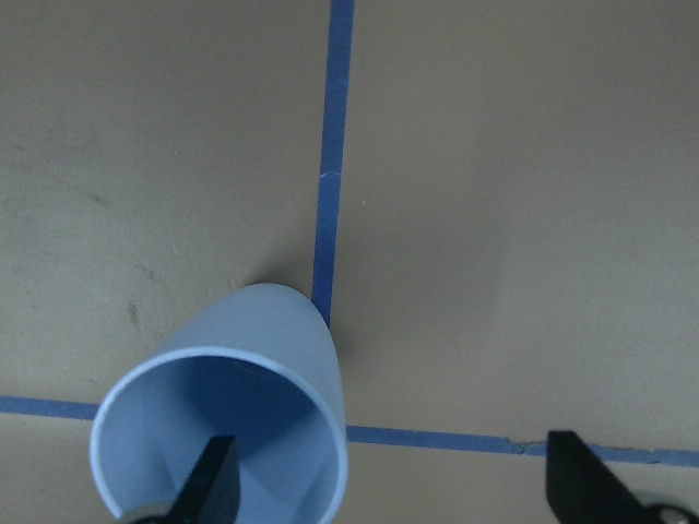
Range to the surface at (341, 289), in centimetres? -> I'd say 24.9 cm.
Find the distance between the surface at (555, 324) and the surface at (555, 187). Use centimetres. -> Best guess: 6.9 cm.
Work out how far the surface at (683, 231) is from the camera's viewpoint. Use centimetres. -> Close to 24.1 cm.
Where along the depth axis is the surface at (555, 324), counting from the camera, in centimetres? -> 25.3 cm, roughly.
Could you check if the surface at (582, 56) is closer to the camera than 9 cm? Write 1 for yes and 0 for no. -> 0
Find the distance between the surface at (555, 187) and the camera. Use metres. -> Roughly 0.235 m.
